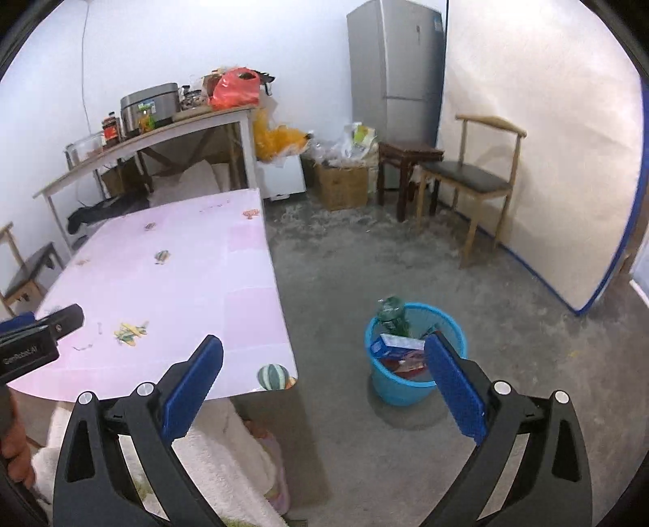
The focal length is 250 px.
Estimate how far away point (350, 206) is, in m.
1.626
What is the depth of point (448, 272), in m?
1.057
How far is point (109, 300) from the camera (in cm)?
31.4
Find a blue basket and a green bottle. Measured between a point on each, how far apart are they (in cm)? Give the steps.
Blue basket: at (395, 390), depth ≈ 51.9 cm
Green bottle: at (390, 315), depth ≈ 55.7 cm
Difference in the image plane ≈ 17.9 cm
Depth difference = 55.7 − 51.9 = 3.8 cm
Distance = √(difference in the image plane² + depth difference²) = √(17.9² + 3.8²) = 18.3 cm
